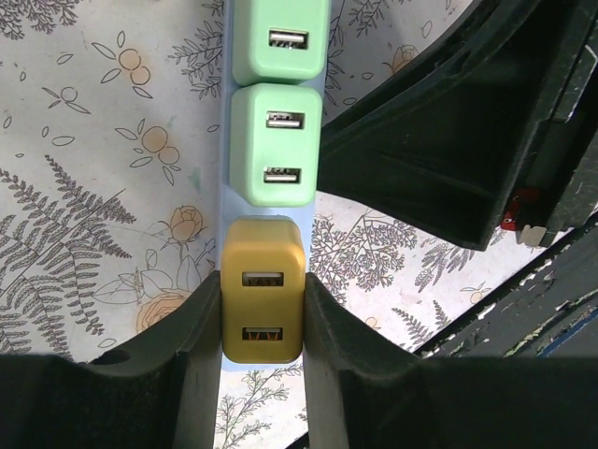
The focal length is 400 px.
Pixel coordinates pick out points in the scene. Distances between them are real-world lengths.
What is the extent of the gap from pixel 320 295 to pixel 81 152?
136 millimetres

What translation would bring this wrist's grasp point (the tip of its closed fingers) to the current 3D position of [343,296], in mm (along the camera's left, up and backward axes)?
(-38, -22, -89)

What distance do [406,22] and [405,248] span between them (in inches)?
4.78

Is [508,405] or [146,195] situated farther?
[146,195]

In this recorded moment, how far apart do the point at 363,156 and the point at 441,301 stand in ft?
0.463

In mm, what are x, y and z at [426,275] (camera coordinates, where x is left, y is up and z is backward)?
(-77, -31, -250)

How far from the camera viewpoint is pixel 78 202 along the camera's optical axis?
18.5cm

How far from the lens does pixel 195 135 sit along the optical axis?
19.3 centimetres

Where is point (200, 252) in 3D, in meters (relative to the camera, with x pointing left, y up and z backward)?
(0.052, -0.014, -0.208)

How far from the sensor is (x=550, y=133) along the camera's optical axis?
0.411 ft

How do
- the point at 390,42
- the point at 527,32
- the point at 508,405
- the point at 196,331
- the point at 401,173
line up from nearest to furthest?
the point at 508,405 → the point at 196,331 → the point at 527,32 → the point at 401,173 → the point at 390,42

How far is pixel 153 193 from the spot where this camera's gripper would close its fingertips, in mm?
83

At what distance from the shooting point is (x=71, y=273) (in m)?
0.192

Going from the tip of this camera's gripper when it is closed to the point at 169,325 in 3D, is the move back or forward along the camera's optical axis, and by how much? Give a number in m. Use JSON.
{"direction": "back", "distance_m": 0.058}

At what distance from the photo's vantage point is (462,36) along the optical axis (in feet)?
0.495

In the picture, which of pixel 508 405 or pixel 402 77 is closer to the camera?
pixel 508 405

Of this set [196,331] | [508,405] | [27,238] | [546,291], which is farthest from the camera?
[546,291]

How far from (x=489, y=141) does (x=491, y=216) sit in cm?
2.5

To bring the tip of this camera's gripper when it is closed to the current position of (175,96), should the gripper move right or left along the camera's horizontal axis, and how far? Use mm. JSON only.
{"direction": "left", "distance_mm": 46}

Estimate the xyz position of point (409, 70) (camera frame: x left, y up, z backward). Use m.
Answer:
(-0.044, 0.062, -0.166)

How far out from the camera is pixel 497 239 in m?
0.258

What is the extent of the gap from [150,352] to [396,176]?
115 millimetres

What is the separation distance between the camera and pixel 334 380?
0.063m

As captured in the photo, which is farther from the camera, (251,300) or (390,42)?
(390,42)

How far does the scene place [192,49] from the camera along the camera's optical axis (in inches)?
7.23

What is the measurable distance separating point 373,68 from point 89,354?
211mm

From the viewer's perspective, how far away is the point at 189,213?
0.201 m
